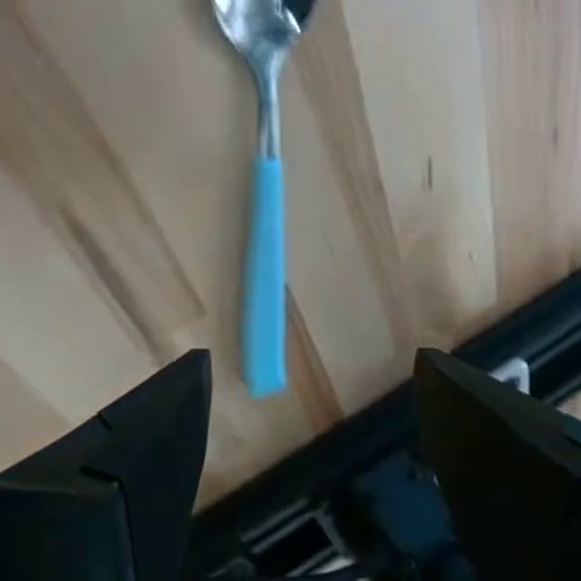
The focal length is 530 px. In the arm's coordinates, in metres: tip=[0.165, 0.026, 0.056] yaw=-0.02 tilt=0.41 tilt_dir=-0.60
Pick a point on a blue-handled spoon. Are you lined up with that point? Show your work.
Blue-handled spoon: at (267, 275)
Going straight down, the gripper lands at: (237, 239)
Offset right in the image: about 0.008 m
Offset up in the image: about -0.012 m
Image right, in the arm's axes = (cos(yaw), sin(yaw)) = (cos(-0.02), sin(-0.02)) = (1.000, -0.020)
Image up, in the arm's axes = (-sin(yaw), cos(yaw)) = (0.020, 1.000)
Move = offset right * image right + offset up * image up = 0.008 * (1.000, -0.020) + (-0.012) * (0.020, 1.000) = (0.008, -0.012) m
Goal = tip + move = (0.165, 0.026) + (0.008, -0.012) = (0.173, 0.014) m
Length of the move = sqrt(0.008^2 + (-0.012)^2) = 0.014 m
Lined up (within 0.02 m)? 0.014 < 0.02, so yes
